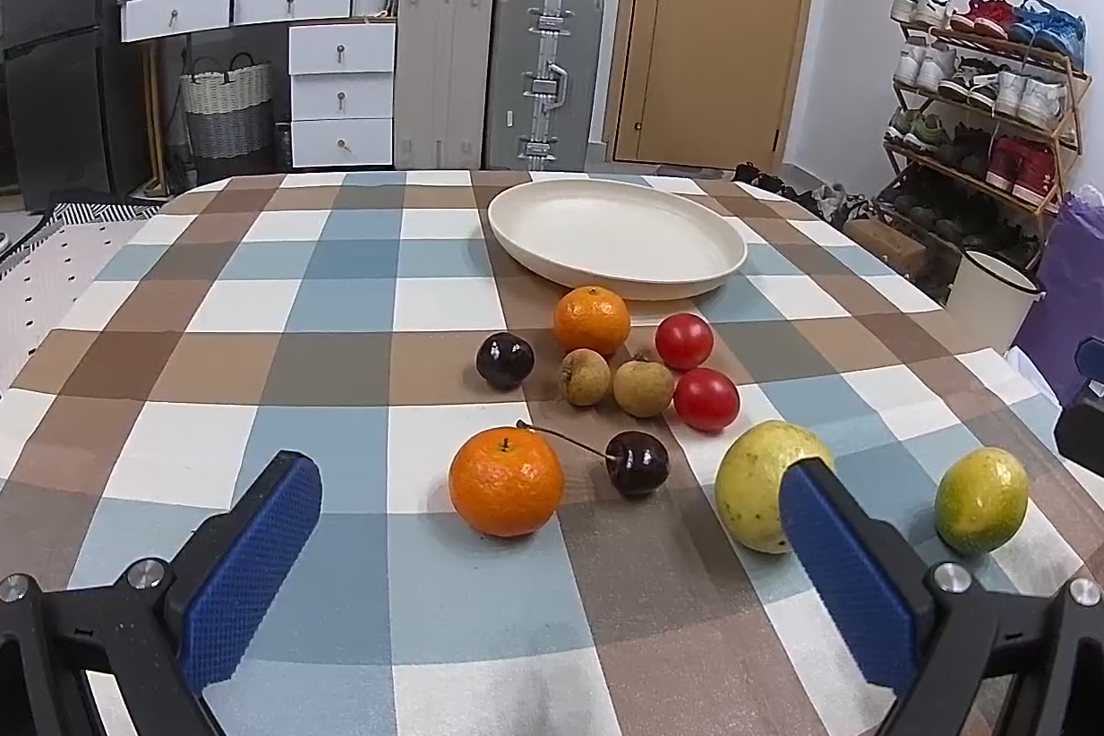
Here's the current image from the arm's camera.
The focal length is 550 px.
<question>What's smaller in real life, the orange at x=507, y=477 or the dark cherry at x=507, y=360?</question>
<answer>The dark cherry.</answer>
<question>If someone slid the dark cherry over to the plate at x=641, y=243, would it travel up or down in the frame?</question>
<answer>Up.</answer>
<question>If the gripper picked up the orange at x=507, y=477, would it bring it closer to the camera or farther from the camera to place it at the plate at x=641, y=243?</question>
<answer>Farther.</answer>
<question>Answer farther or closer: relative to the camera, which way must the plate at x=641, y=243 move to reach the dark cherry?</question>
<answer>Closer.</answer>
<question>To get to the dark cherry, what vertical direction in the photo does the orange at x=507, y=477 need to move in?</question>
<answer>Up.</answer>
